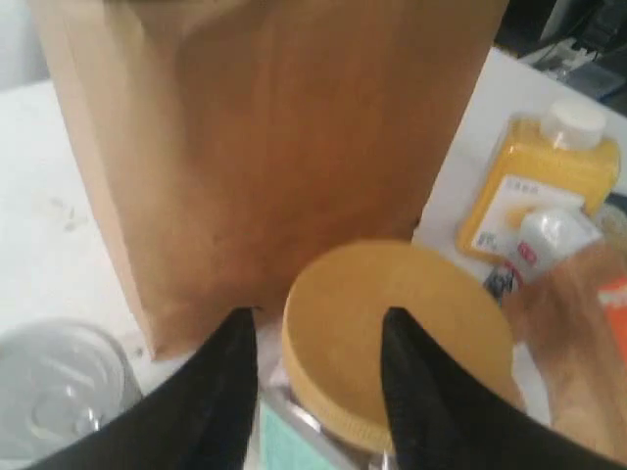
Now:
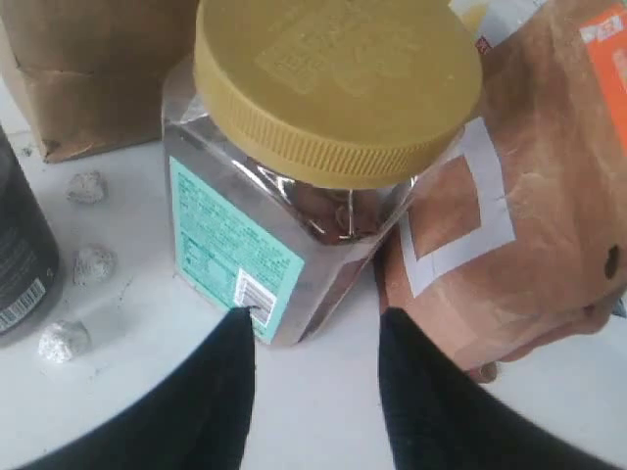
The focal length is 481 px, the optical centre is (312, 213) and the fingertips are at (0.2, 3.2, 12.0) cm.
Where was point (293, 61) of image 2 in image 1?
[355, 355]
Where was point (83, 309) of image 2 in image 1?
out of view
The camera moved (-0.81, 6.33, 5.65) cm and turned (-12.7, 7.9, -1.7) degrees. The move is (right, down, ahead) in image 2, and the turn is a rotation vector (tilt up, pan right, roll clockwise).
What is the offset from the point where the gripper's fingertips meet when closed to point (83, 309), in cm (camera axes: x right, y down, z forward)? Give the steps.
In image 1: out of view, so can't triangulate
Depth by eye ≈ 23.9 cm
Right of the camera ≈ -11.2 cm
Down from the camera ≈ 4.7 cm
From the fingertips = (right, down, depth) - fingertips = (-11.2, 4.7, 23.9) - (0.2, 3.2, 12.0) = (-11.4, 1.5, 11.9) cm
Would closing now pinch that exact spot? no
